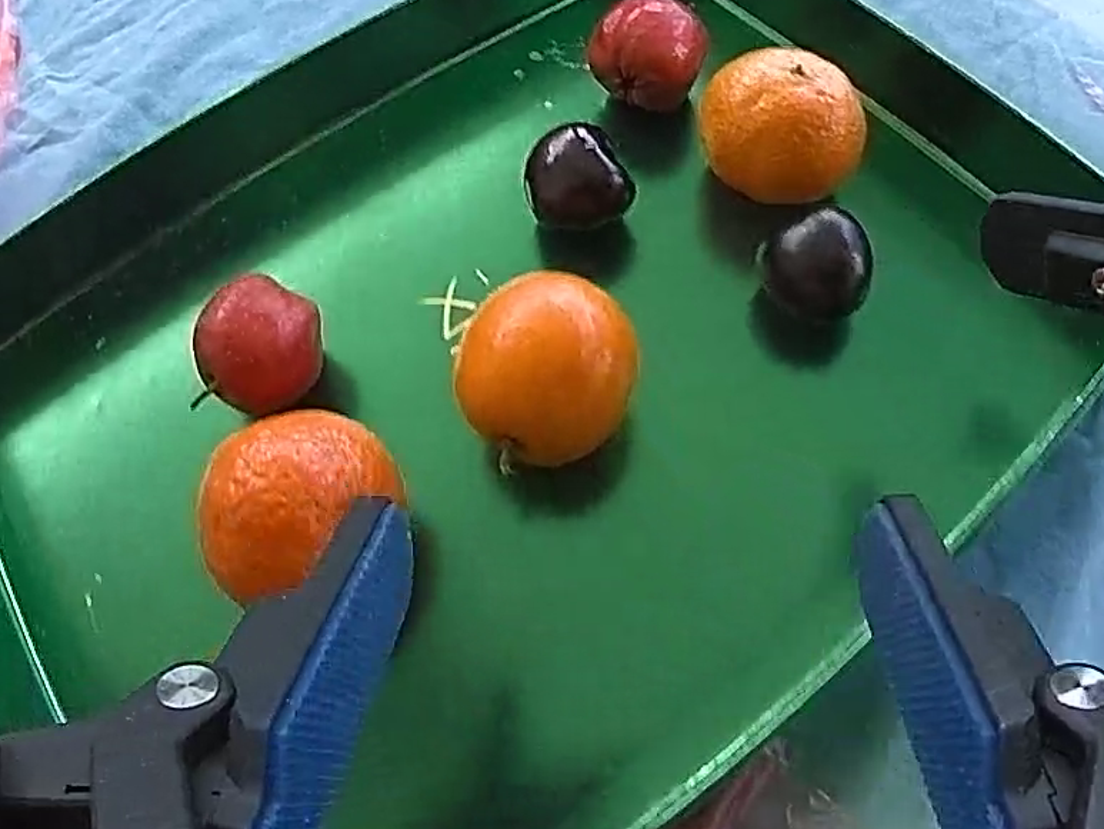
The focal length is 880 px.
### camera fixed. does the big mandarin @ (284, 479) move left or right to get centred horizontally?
Right.

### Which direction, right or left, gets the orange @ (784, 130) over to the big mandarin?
Left.

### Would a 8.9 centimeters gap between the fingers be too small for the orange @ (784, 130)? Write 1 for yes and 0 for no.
0

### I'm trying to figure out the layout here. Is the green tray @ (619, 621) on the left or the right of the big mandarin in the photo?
Right.

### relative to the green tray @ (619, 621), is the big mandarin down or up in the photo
Up.

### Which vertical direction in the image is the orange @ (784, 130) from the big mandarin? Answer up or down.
Up.

